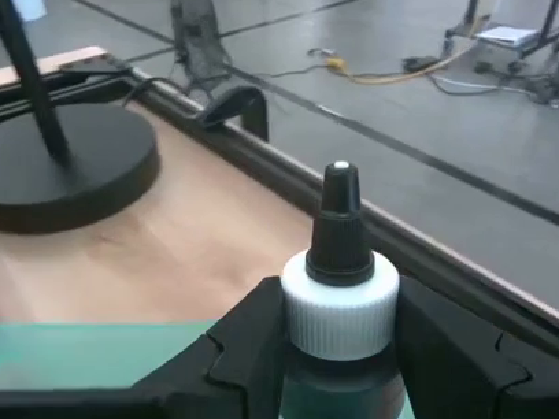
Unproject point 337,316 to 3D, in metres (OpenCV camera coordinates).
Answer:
(0.012, 0.022, 0.091)

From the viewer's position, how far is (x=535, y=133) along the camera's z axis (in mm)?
2130

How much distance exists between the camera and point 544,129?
2.164 metres

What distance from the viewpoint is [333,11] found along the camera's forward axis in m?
3.706

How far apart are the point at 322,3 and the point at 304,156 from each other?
2.439m

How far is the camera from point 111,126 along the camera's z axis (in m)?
0.388

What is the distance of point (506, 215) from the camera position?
5.432ft

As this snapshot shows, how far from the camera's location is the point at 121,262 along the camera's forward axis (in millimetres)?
299

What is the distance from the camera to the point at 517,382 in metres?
0.057

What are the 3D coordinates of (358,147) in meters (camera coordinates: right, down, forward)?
(0.368, -0.289, 2.065)

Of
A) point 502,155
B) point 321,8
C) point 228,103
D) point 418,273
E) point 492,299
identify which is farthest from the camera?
point 321,8

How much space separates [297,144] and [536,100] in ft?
4.596

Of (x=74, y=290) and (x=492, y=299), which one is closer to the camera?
(x=492, y=299)

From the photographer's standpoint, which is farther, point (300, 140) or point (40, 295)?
point (300, 140)

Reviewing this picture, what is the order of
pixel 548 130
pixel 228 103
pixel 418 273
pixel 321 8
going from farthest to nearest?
pixel 321 8 > pixel 548 130 > pixel 228 103 > pixel 418 273

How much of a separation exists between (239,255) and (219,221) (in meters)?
0.040

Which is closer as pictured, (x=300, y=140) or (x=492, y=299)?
(x=492, y=299)

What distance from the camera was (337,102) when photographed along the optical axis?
244.0 cm

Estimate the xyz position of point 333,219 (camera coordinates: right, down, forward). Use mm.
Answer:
(11, 2, 93)

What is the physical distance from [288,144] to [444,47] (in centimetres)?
158.9

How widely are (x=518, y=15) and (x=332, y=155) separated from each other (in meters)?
2.072

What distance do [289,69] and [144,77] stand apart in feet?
8.008

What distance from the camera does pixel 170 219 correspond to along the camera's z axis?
1.090ft
